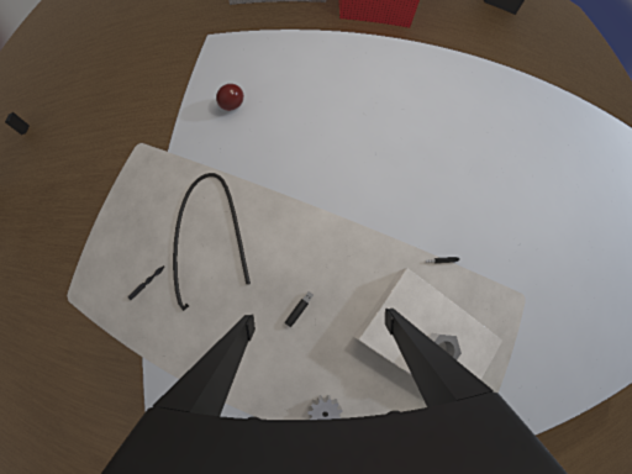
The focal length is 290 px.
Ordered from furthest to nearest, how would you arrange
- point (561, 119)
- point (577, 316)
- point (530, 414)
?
point (561, 119)
point (577, 316)
point (530, 414)

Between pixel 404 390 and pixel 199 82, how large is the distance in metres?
0.561

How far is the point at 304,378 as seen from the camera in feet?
1.033

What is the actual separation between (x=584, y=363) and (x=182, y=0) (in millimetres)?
2804

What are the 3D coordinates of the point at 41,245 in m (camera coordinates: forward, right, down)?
(1.040, -1.477, 0.043)

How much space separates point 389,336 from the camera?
298mm

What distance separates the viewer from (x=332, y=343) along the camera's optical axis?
12.84 inches

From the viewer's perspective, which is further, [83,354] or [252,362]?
[83,354]

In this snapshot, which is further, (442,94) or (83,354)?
(83,354)

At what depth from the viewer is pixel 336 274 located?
346mm

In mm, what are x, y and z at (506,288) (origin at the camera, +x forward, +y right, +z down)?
(348, 276, 74)

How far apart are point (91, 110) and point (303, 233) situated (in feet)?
5.801

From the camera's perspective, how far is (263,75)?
0.417m

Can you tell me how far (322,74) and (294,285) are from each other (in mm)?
337

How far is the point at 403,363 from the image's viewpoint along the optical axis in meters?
0.291

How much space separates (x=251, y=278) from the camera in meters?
0.341

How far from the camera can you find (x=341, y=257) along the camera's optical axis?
35.1 centimetres
